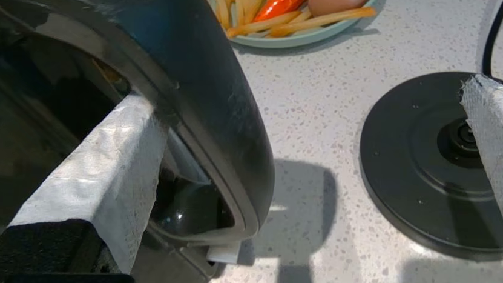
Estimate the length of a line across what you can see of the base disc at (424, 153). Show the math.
True span ≈ 12.8 cm
Endpoints: (407, 80), (447, 254)
Apparent span = √((447 − 407)² + (254 − 80)²) = 179 px
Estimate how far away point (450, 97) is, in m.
0.28
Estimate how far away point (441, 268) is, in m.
0.23
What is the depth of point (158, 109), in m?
0.11
